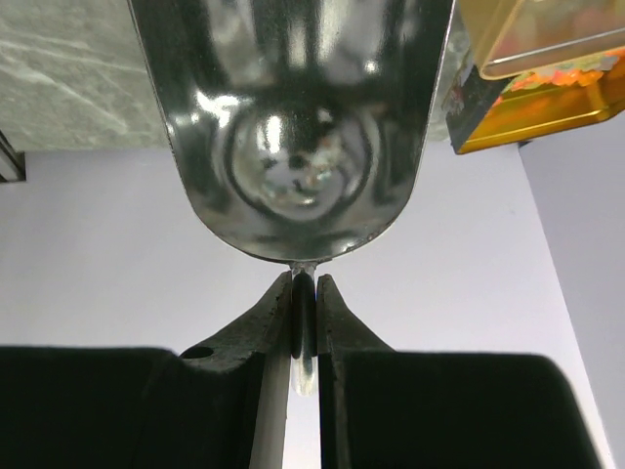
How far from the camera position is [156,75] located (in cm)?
8.6

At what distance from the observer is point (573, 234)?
0.61 metres

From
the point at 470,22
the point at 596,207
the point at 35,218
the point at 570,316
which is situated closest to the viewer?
the point at 470,22

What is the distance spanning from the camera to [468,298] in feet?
1.80

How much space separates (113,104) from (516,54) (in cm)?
28.9

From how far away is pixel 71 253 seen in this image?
37.0 centimetres

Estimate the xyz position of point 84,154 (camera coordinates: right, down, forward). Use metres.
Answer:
(-0.243, -0.080, 0.391)

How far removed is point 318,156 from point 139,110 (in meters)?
0.26

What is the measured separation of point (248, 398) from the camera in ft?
0.16

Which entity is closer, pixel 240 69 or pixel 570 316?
pixel 240 69

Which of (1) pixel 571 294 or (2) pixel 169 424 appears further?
(1) pixel 571 294

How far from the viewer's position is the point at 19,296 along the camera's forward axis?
0.35 m

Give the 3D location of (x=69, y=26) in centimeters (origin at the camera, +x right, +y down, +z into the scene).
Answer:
(-13.7, -11.3, 20.7)

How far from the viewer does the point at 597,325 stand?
1.933 ft

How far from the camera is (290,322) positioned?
3.73 inches

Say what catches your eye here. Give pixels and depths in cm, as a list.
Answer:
- polished metal scoop [293, 127]: 9.5 cm

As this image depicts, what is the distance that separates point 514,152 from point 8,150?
0.69 m

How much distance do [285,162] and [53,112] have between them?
269mm
